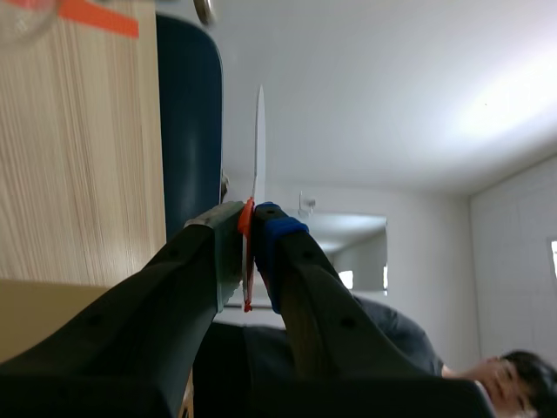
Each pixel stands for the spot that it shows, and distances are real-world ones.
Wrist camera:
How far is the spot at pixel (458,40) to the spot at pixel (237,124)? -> 1.19 metres
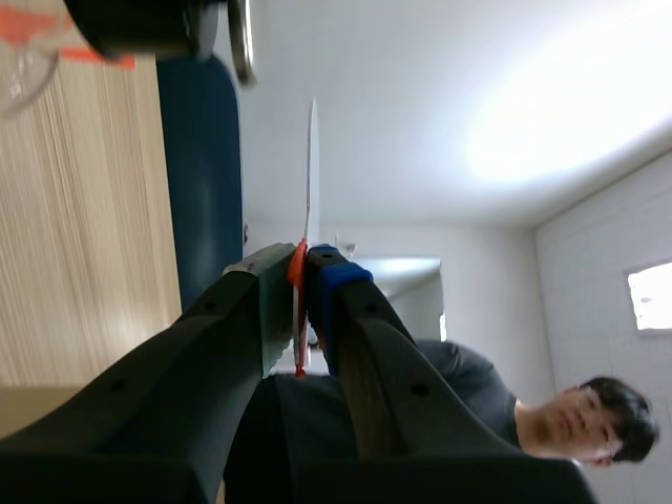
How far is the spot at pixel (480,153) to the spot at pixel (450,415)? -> 2.05 metres
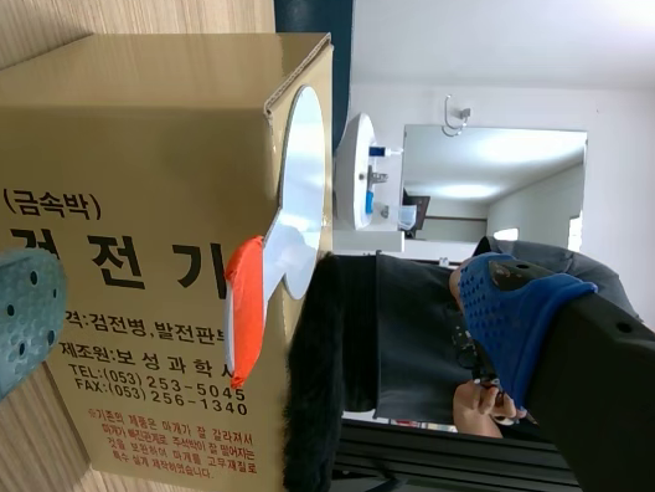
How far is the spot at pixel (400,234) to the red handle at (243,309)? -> 2.29 metres
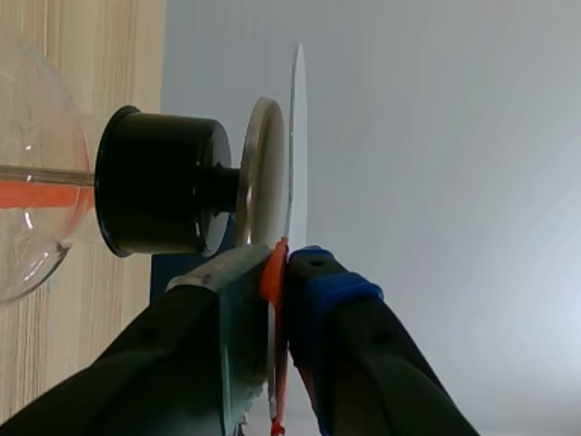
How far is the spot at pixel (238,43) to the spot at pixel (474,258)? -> 0.89 metres
